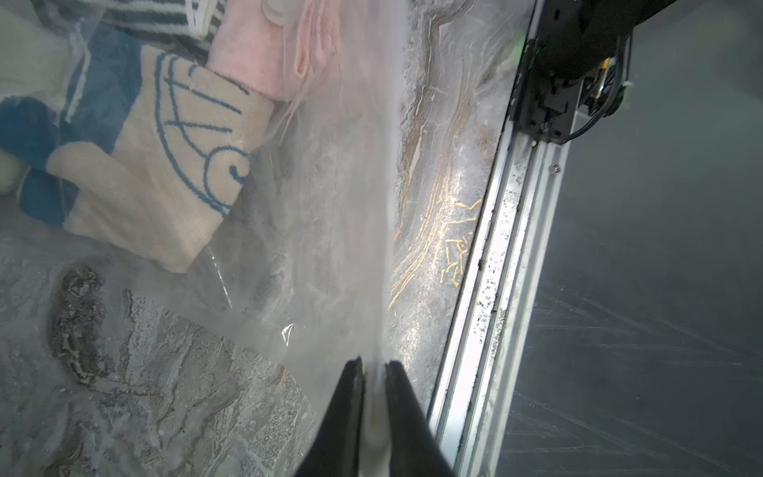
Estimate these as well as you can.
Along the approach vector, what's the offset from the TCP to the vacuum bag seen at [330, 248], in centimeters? About 19.4 centimeters
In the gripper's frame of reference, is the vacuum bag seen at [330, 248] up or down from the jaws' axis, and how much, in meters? 0.068 meters down
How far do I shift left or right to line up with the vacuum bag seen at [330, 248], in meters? 0.051 meters to the left
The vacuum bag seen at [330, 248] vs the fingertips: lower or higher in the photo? Higher
